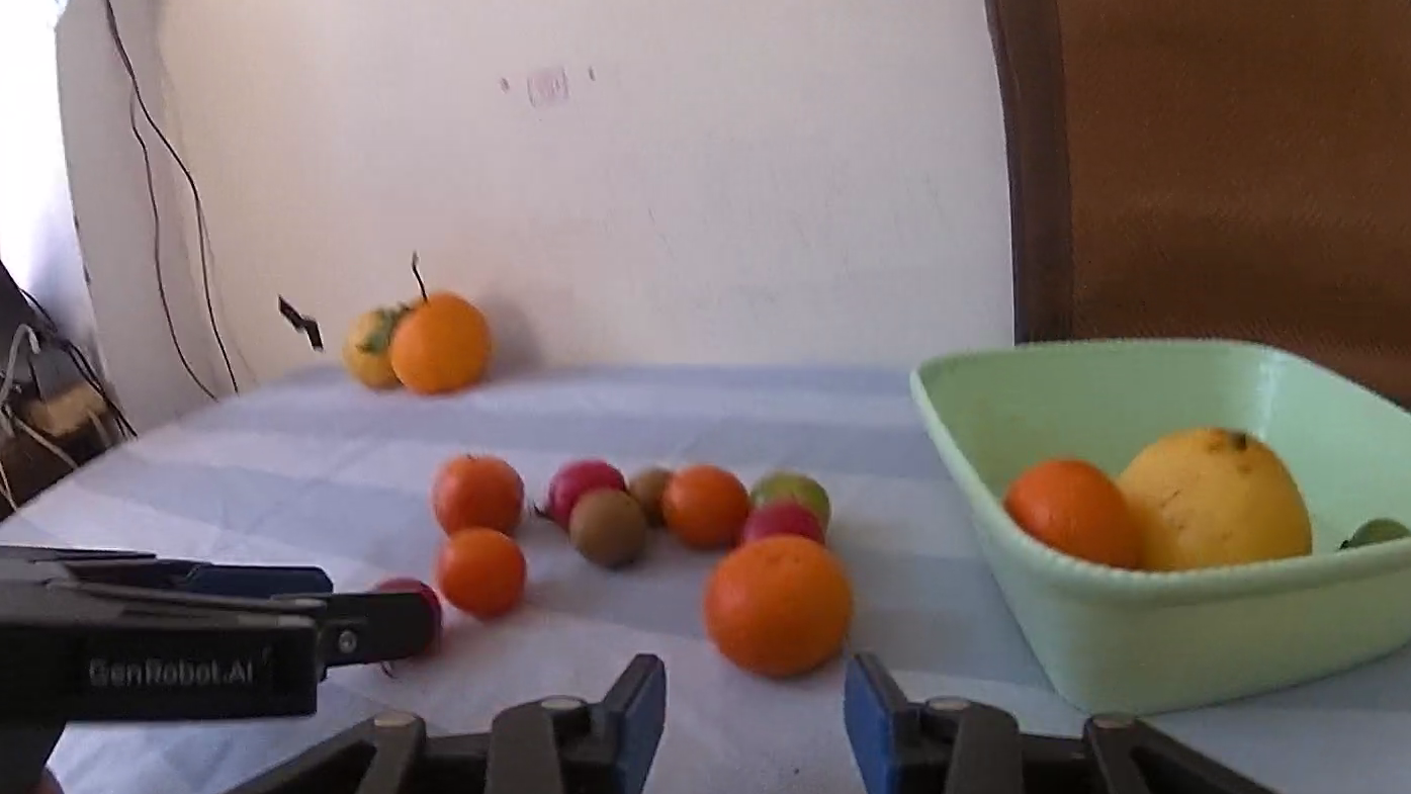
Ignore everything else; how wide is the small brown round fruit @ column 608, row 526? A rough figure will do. Around 3 centimeters across.
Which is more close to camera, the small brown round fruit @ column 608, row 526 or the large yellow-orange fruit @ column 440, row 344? Pretty sure it's the small brown round fruit.
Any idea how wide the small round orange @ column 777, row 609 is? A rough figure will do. I'd put it at 4 centimeters.
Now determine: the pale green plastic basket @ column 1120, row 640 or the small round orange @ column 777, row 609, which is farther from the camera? I think the small round orange.
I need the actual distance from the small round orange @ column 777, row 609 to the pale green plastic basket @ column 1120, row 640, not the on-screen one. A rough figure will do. About 9 centimeters, straight-line.
